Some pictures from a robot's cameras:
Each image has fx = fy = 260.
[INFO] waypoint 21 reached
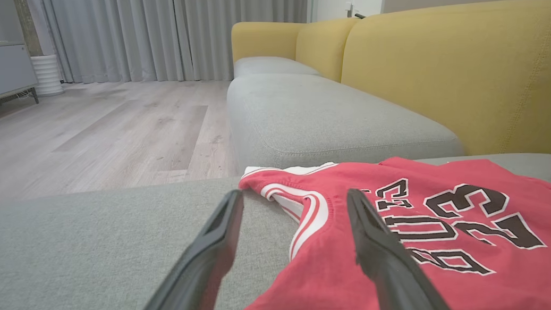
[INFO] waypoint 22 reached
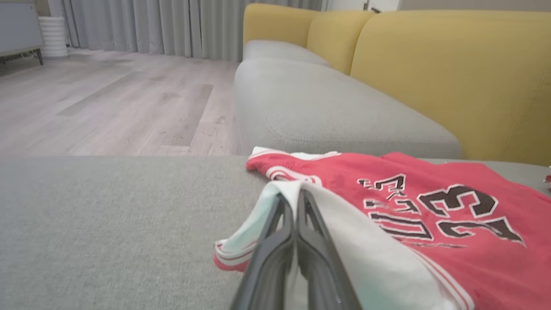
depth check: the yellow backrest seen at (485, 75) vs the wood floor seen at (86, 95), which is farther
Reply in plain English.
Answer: The wood floor, I'd say.
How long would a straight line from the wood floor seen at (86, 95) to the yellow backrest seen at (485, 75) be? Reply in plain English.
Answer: Approximately 201.1 centimeters.
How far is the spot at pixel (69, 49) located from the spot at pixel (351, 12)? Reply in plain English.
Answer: ~309.7 centimeters
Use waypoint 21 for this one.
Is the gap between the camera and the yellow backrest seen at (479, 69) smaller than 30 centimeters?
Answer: No.
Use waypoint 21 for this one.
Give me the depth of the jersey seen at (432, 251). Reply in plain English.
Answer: The jersey seen at (432, 251) sits about 20.9 centimeters away.
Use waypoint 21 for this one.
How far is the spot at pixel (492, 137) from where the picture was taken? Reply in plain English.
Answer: Somewhere near 62.9 centimeters.
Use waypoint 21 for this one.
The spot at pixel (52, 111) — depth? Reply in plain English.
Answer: Close to 205.0 centimeters.
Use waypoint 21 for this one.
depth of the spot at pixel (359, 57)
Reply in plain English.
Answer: About 135.5 centimeters from the camera.
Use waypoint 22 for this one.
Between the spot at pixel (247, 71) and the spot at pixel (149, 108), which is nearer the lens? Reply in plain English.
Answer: The spot at pixel (247, 71), I think.
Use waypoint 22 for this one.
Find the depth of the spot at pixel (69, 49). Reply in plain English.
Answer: 305.1 centimeters, roughly.
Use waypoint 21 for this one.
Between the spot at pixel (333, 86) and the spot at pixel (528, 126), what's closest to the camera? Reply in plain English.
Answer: It looks like the spot at pixel (528, 126) is nearer.
